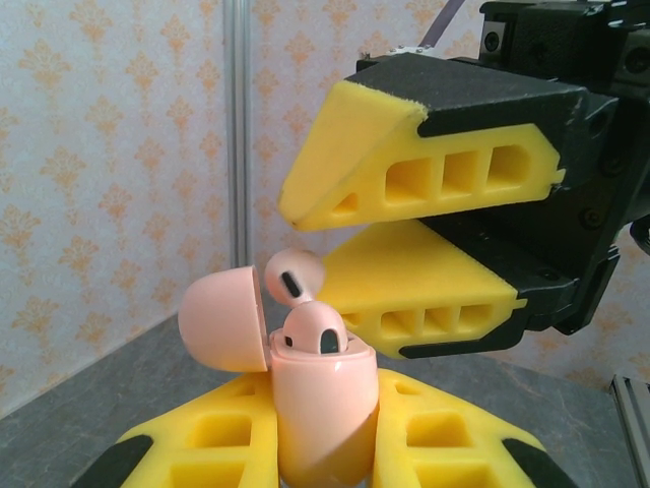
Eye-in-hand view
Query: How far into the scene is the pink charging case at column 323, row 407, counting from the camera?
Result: It's roughly 6.5 cm from the lens.
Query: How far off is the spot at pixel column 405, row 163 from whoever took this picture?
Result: Looks like 9.2 cm.
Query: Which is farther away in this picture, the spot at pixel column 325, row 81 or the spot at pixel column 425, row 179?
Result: The spot at pixel column 325, row 81, by depth.
